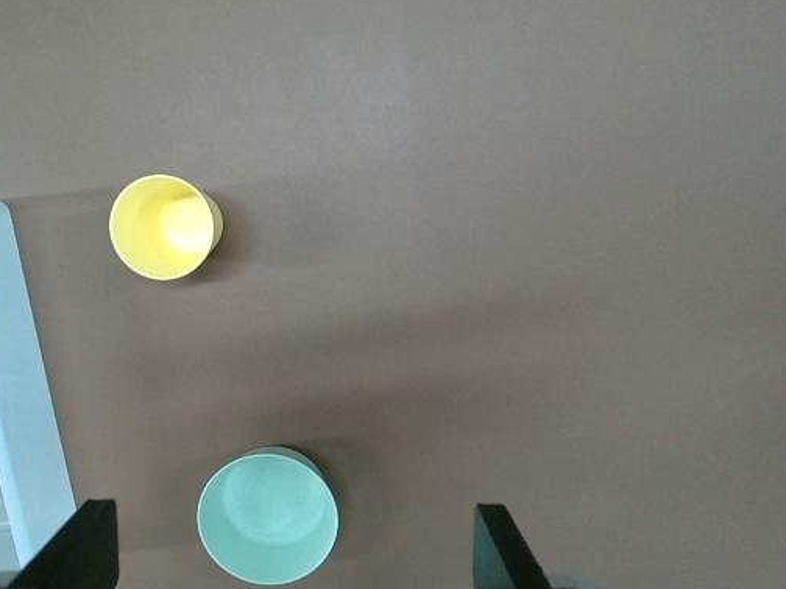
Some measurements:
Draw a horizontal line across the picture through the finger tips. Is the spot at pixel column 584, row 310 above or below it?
Above

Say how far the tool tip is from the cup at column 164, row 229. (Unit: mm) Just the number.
399

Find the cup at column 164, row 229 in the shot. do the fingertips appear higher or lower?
Lower

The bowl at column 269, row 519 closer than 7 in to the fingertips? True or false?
False

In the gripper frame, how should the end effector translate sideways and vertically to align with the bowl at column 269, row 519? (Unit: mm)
54 left; 193 down

